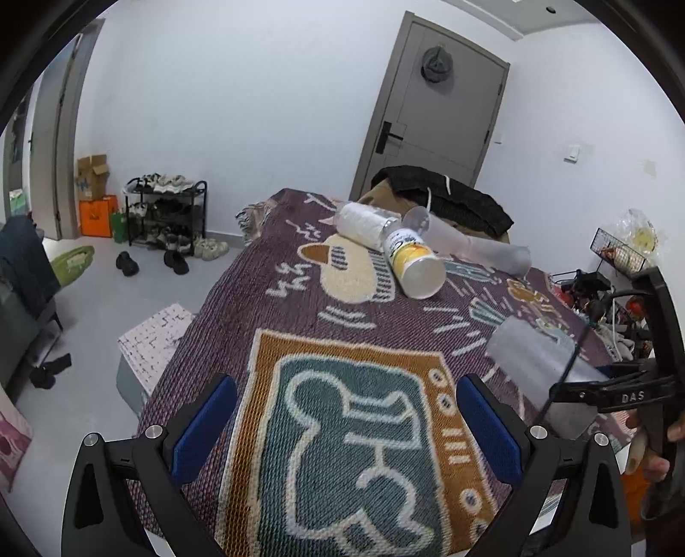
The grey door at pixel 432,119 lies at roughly 4.8 ft from the camera.
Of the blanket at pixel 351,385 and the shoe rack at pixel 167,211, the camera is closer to the blanket.
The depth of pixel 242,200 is 5.6 ft.
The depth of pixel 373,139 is 5.0 ft.
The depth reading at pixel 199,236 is 5.6 ft.
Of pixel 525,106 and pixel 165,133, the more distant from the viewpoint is pixel 165,133.
